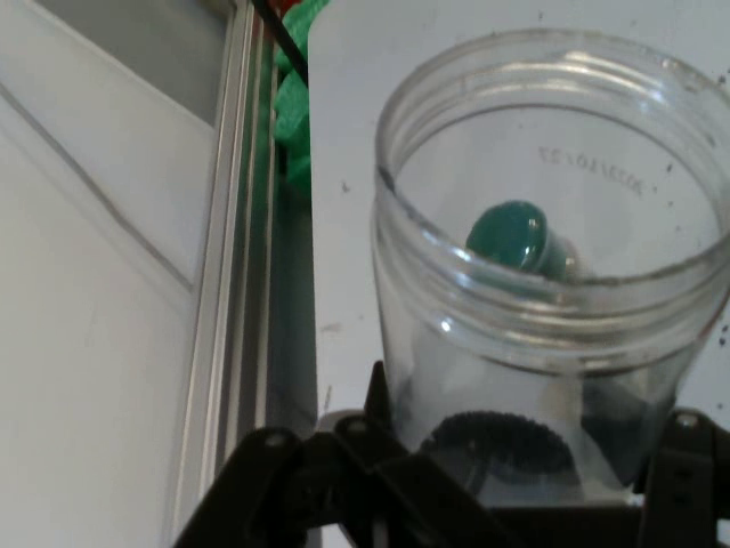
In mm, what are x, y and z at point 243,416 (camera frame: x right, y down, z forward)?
(-102, 119, 583)

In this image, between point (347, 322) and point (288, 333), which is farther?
point (288, 333)

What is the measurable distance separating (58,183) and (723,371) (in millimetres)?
602

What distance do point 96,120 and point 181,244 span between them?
6.38 inches

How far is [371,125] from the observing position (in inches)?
22.74

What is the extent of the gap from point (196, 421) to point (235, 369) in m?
0.054

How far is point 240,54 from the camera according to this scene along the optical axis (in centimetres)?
92.0

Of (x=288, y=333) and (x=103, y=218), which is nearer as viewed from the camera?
(x=103, y=218)

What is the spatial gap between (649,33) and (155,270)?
506mm

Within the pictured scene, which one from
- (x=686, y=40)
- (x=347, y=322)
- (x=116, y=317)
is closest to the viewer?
(x=686, y=40)

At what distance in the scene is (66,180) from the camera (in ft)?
2.234

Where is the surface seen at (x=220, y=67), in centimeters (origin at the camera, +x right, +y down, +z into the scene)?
(-20.3, -29.3, 97.9)

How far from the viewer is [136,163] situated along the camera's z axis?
2.501 ft

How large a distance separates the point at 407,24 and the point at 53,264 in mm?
382

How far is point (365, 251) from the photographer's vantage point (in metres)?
0.504

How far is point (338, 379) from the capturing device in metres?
0.462

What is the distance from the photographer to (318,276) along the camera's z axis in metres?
0.532

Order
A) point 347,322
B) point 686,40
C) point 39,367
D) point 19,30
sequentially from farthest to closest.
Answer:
point 19,30, point 39,367, point 347,322, point 686,40

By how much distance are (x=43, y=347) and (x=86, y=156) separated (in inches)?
8.87

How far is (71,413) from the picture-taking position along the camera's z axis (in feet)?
1.869

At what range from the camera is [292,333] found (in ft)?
2.611

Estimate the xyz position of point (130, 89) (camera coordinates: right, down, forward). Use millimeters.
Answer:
(-274, -218, 815)

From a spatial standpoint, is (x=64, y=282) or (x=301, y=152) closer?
(x=64, y=282)
